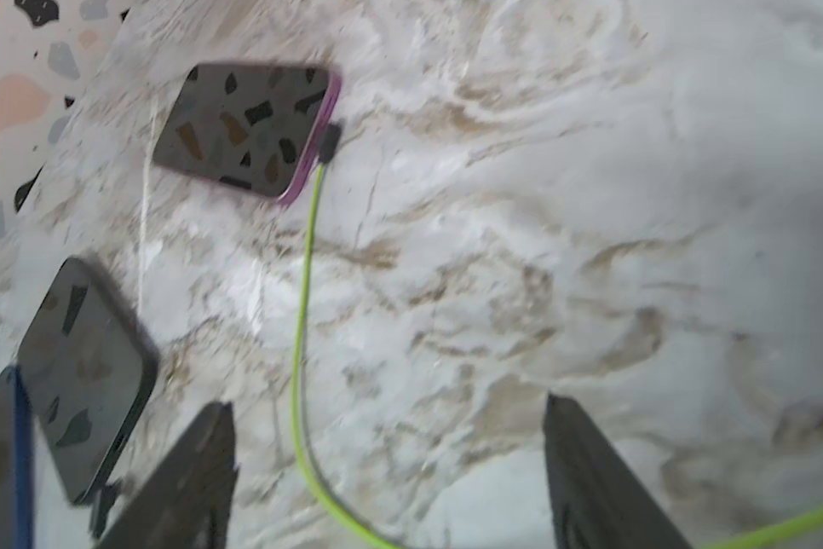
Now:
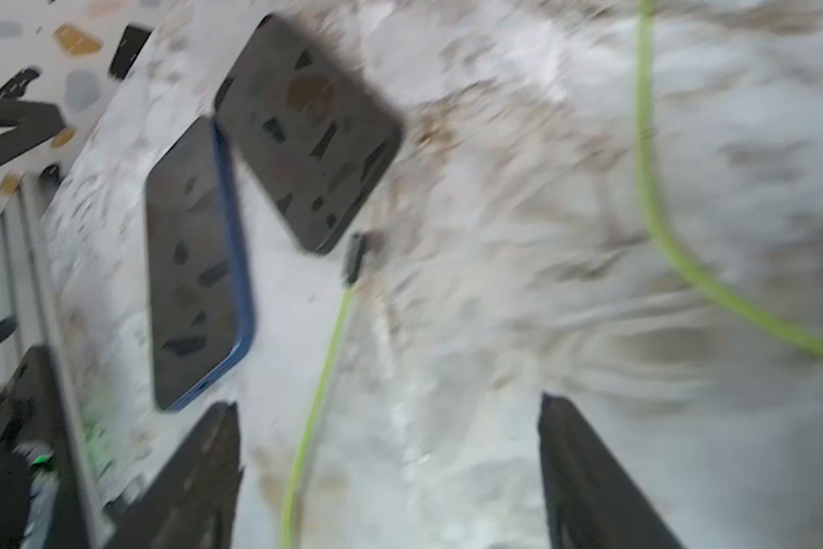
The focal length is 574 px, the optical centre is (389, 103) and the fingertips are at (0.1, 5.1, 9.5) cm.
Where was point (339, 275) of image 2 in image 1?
[91, 527]
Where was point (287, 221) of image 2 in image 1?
[61, 473]
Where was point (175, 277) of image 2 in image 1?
out of view
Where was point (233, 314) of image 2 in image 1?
out of view
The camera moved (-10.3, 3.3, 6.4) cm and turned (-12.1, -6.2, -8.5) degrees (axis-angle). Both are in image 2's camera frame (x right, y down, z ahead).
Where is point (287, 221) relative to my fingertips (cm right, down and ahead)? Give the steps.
Match in image 1: (61, 473)
Lens distortion: small
Corrected for the turn = (61, 473) rotated by (12.1, 6.2, 8.5) degrees = (129, 267)
Parallax in x = 129 - 287 = -158 px
Pixels from centre = 129 - 389 = -260 px
Depth = (focal length * move right - pixels from centre * move ahead) / parallax = (574 * (-10.3) - (-260) * 6.4) / (-158) = (-5912.2 - (-1664)) / (-158) = -4248.2 / (-158) = 26.9 cm
Right of the camera ~ -4.8 cm
Down from the camera ~ 5.1 cm
From the fingertips = (right, down, depth) - fingertips = (-4.8, 5.1, 26.9) - (0.1, 5.1, 9.5) = (-4.9, 0.0, 17.4) cm
If I closed now, would that point be between the fingertips? no
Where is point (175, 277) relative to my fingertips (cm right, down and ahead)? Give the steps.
Match in image 1: out of view, so can't triangulate
Depth ~ 31.3 cm
Right of the camera ~ -11.7 cm
Down from the camera ~ 8.8 cm
From the fingertips = (right, down, depth) - fingertips = (-11.7, 8.8, 31.3) - (0.1, 5.1, 9.5) = (-11.8, 3.7, 21.8) cm
If I closed now, would that point be between the fingertips? no
